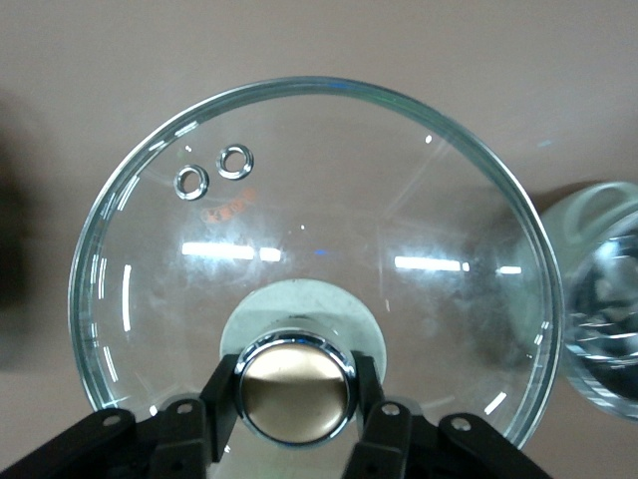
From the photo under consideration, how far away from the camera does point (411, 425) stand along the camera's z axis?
4.36 inches

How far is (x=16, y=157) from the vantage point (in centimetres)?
51.9

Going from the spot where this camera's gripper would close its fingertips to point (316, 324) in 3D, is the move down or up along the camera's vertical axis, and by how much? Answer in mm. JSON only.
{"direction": "up", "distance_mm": 30}

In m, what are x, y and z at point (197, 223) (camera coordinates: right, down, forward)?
(-0.066, -0.011, 0.206)

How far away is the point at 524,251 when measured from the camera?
0.646ft

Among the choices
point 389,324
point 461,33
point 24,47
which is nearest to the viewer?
point 389,324

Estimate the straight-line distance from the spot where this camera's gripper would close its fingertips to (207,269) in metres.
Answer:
0.09

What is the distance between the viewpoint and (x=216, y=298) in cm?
21.0

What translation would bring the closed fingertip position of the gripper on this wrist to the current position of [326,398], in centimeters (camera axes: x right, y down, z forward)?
(1.2, -0.7, -2.6)

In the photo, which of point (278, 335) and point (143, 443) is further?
point (278, 335)

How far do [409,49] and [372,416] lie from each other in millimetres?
459

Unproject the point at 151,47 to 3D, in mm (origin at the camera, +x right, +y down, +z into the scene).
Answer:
(-214, -246, 479)

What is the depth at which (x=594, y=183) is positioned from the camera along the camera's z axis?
0.48m

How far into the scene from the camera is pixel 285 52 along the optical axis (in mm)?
471

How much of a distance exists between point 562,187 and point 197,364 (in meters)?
0.48

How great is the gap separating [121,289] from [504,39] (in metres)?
0.49

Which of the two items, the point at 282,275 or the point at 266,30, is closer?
the point at 282,275

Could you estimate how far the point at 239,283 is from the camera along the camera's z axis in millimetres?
208

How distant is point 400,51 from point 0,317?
26.64 inches

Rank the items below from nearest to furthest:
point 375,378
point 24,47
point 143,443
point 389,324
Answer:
1. point 143,443
2. point 375,378
3. point 389,324
4. point 24,47

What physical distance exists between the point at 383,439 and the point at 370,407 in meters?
0.02

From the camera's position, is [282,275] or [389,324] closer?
[282,275]

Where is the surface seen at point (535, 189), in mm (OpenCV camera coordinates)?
(270, -69, 485)

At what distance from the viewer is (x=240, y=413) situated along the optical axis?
0.459 feet

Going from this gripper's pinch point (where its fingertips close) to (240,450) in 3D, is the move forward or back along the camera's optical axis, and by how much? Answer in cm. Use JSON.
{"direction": "forward", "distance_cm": 4.7}

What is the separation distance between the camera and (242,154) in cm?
19.7

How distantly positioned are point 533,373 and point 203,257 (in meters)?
0.19
